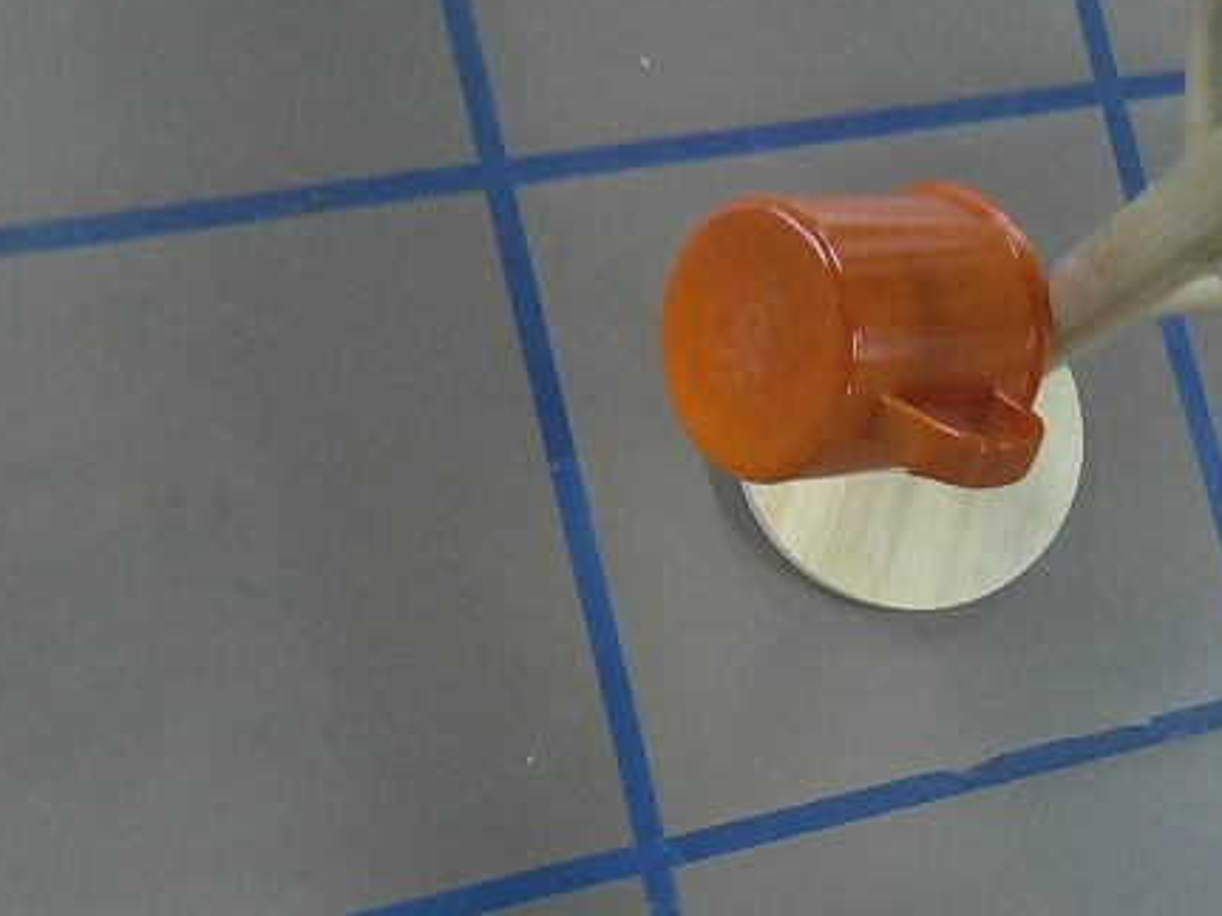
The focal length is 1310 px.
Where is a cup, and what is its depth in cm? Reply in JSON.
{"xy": [846, 330], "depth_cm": 28.8}
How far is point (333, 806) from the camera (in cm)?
42.1
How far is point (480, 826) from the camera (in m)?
0.429
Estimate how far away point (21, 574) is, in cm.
41.0
